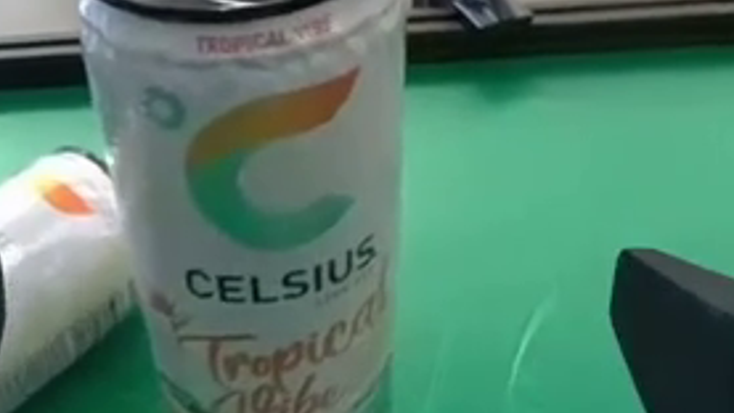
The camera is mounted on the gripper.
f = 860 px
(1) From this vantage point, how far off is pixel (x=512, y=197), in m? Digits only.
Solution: 0.33
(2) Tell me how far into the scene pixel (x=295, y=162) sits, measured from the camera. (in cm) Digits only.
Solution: 15
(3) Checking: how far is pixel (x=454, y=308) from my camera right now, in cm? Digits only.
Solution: 29
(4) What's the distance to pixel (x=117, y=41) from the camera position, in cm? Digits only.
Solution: 13
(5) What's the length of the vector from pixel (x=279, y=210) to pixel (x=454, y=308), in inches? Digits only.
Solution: 6
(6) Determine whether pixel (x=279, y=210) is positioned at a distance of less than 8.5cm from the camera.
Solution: no
